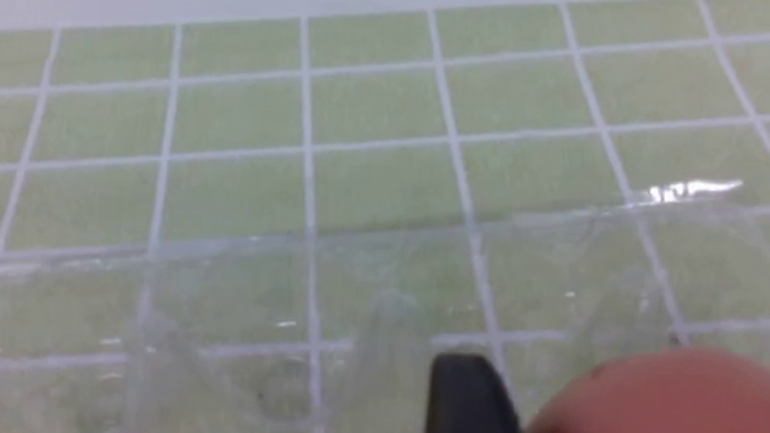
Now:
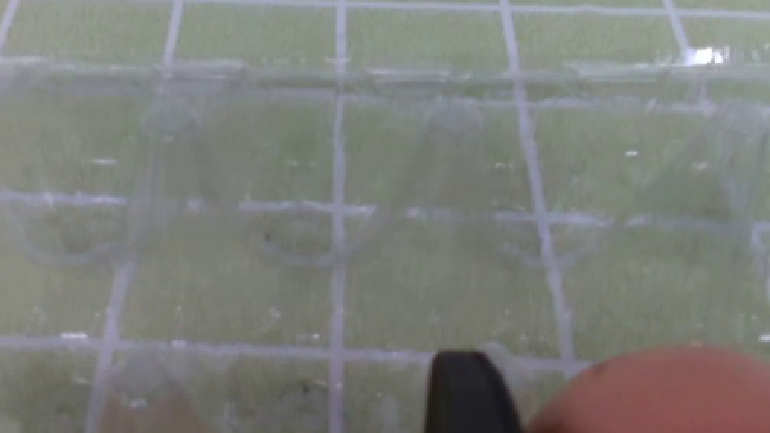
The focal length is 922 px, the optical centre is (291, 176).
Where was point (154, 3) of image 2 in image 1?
[143, 165]
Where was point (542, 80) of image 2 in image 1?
[489, 204]
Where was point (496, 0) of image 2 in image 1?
[445, 132]
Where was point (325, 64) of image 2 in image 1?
[296, 208]
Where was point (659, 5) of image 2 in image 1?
[591, 123]
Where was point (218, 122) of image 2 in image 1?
[205, 273]
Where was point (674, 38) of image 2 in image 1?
[606, 154]
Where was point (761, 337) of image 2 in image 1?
out of view
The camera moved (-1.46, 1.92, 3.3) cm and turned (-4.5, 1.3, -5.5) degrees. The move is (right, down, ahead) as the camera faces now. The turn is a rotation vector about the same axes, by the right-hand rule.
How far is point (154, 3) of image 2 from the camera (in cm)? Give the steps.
Same point in image 1: (143, 165)
Lens distortion: small
Corrected for the turn = (143, 165) rotated by (4.5, -1.3, 5.5) degrees = (126, 77)
Disparity in y = 77 - 3 = 74 px
Pixels from centre = 77 - 176 = -99 px
Depth = (focal length * move down - pixels from centre * move ahead) / disparity = (922 * 1.92 - (-99) * 3.3) / 74 = (1770.24 - (-326.7)) / 74 = 2096.94 / 74 = 28.3 cm
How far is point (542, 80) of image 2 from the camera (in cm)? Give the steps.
Same point in image 1: (489, 204)
Lens distortion: small
Corrected for the turn = (489, 204) rotated by (4.5, -1.3, 5.5) degrees = (467, 149)
Disparity in x = 467 - 542 = -75 px
Pixels from centre = 467 - 291 = 176 px
Depth = (focal length * move right - pixels from centre * move ahead) / disparity = (922 * (-1.46) - 176 * 3.3) / (-75) = (-1346.12 - 580.8) / (-75) = -1926.92 / (-75) = 25.7 cm
